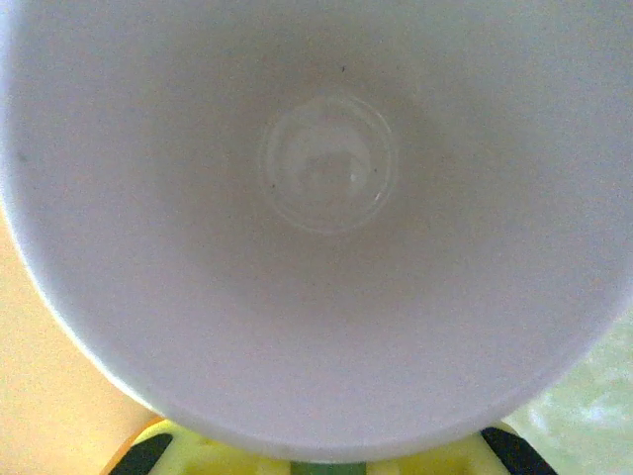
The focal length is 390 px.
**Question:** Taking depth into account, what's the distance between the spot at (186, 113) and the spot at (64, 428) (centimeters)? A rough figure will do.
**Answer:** roughly 17 centimeters

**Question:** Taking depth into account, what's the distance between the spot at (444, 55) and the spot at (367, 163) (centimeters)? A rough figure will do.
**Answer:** roughly 5 centimeters

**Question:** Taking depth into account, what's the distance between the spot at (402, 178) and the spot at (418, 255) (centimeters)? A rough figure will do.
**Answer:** roughly 4 centimeters

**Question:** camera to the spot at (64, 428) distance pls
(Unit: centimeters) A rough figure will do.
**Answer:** roughly 18 centimeters

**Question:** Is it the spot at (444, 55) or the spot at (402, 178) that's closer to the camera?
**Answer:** the spot at (444, 55)

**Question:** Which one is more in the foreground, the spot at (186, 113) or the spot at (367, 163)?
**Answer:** the spot at (186, 113)

